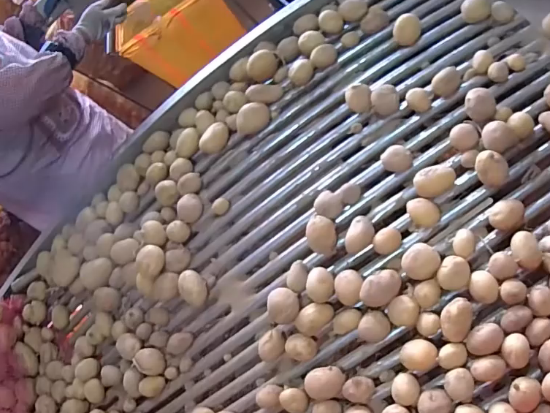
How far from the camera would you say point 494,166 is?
0.501 meters

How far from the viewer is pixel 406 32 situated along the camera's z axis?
0.616m

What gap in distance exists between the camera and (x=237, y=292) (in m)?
0.625

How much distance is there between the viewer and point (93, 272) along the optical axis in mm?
674

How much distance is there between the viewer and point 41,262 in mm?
762

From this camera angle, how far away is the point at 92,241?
0.723m

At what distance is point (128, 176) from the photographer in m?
0.735

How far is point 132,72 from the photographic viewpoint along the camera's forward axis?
1773mm

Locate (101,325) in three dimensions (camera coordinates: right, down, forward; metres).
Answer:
(-0.287, 0.178, 0.672)

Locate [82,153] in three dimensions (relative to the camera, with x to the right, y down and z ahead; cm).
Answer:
(-42.7, -13.0, 92.4)

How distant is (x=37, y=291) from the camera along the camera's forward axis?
75.3 cm
